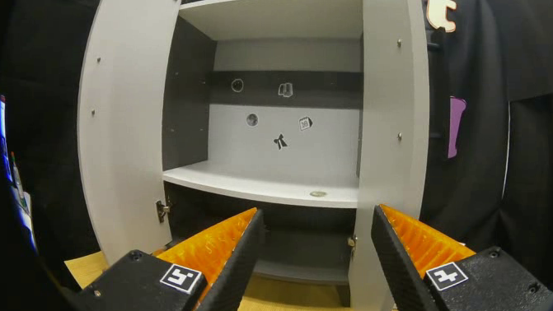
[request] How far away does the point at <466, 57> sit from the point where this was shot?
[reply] about 70.0 cm
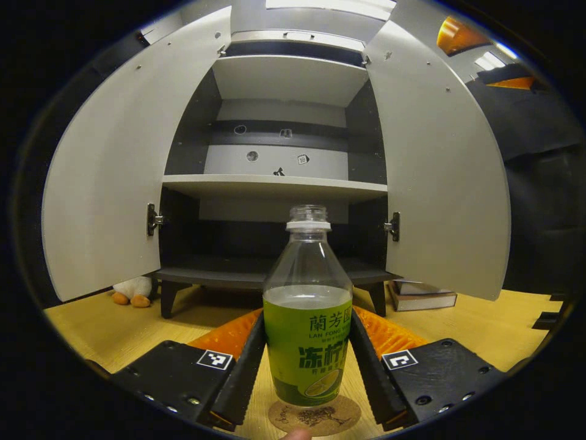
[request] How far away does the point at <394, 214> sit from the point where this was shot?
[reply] about 33.1 cm
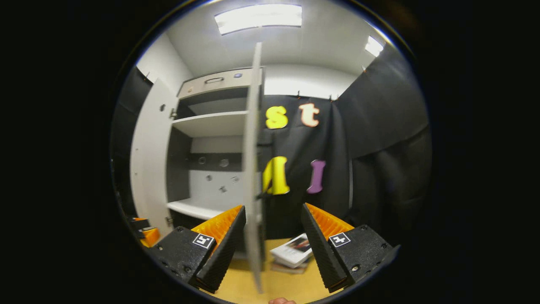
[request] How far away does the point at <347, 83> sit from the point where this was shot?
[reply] about 103.3 cm
